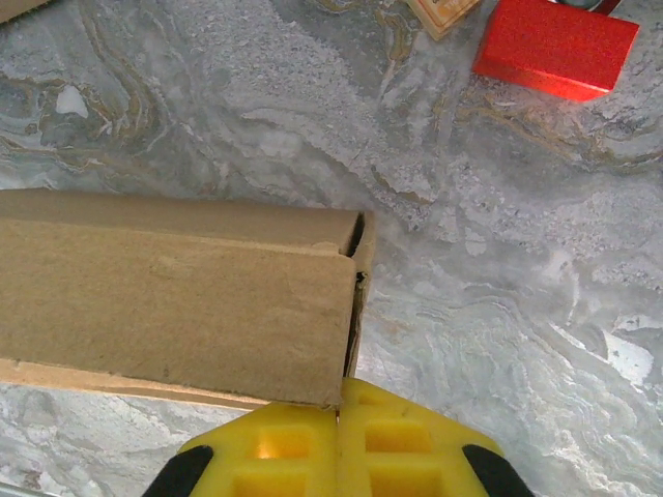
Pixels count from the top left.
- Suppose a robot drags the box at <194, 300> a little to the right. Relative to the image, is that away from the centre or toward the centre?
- toward the centre
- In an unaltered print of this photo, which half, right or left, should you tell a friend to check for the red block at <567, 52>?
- right
